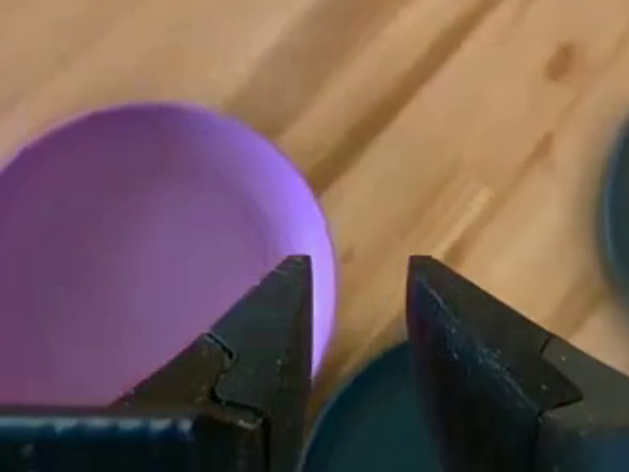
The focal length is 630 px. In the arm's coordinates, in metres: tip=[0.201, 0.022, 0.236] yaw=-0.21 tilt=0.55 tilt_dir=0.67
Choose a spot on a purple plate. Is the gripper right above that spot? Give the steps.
Purple plate: pixel (136, 219)
Where the gripper would land: (163, 239)
Offset right in the image ≈ -0.015 m
Offset up in the image ≈ 0.010 m
Image right, in the arm's axes = (cos(yaw), sin(yaw)) = (cos(-0.21), sin(-0.21)) = (0.978, -0.208)
Image up, in the arm's axes = (-sin(yaw), cos(yaw)) = (0.208, 0.978)
Move = offset right * image right + offset up * image up = -0.015 * (0.978, -0.208) + 0.010 * (0.208, 0.978) = (-0.013, 0.013) m
Goal = tip + move = (0.201, 0.022) + (-0.013, 0.013) = (0.188, 0.035) m
Length of the move = sqrt((-0.013)^2 + 0.013^2) = 0.018 m
Lined up (within 0.02 m)? 0.018 < 0.02, so yes
